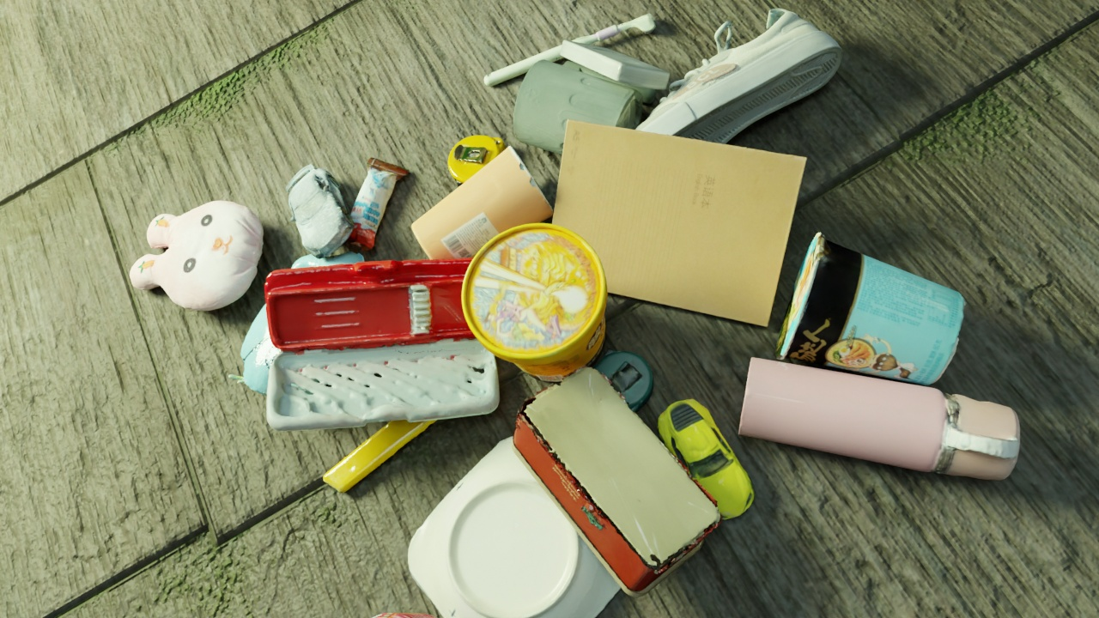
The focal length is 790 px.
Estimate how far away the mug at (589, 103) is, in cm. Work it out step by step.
Edge pixels: (514, 107), (642, 107)
Real size across the line of sight ≈ 12.7 cm
Apparent size = 642 − 514 = 128 px
Distance from the camera = focal length × real size ÷ apparent size = 790 × 12.7 ÷ 128 = 78.4 cm
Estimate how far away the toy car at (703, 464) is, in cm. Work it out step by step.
Edge pixels: (671, 404), (744, 513)
Real size across the line of sight ≈ 10.8 cm
Apparent size = √((744 − 671)² + (513 − 404)²) = 131 px
Distance from the camera = focal length × real size ÷ apparent size = 790 × 10.8 ÷ 131 = 65.1 cm
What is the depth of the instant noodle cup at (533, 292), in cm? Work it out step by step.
Edge pixels: (543, 222), (543, 380)
Real size across the line of sight ≈ 13.6 cm
Apparent size = 380 − 222 = 158 px
Distance from the camera = focal length × real size ÷ apparent size = 790 × 13.6 ÷ 158 = 68.0 cm
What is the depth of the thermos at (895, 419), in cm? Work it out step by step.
Edge pixels: (743, 396), (1019, 445)
Real size across the line of sight ≈ 21.8 cm
Apparent size = √((1019 − 743)² + (445 − 396)²) = 280 px
Distance from the camera = focal length × real size ÷ apparent size = 790 × 21.8 ÷ 280 = 61.5 cm
